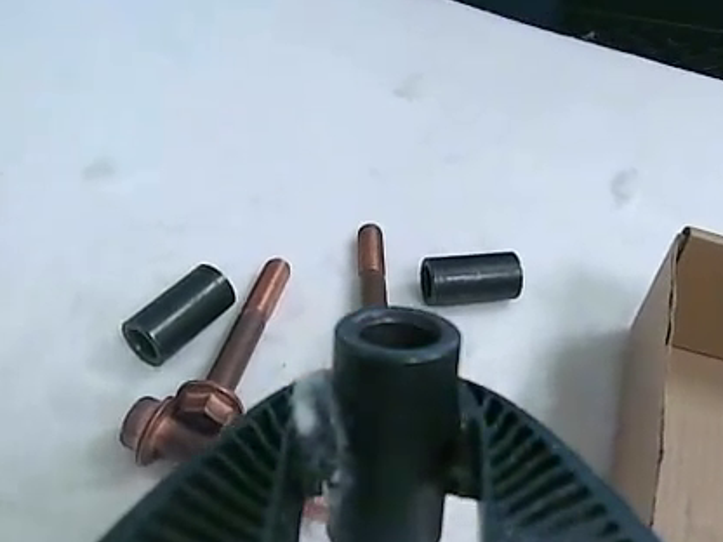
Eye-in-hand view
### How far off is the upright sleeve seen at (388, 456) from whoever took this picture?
The camera is 11.7 centimeters from the upright sleeve seen at (388, 456).

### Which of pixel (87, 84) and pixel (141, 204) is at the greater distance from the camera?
Farther: pixel (87, 84)

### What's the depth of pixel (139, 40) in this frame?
Around 43.3 centimeters.

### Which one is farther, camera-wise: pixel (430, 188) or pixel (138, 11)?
pixel (138, 11)

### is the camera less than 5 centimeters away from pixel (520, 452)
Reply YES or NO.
NO

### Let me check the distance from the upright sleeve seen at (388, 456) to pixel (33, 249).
Approximately 23.1 centimeters.

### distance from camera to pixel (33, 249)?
Approximately 30.7 centimeters.

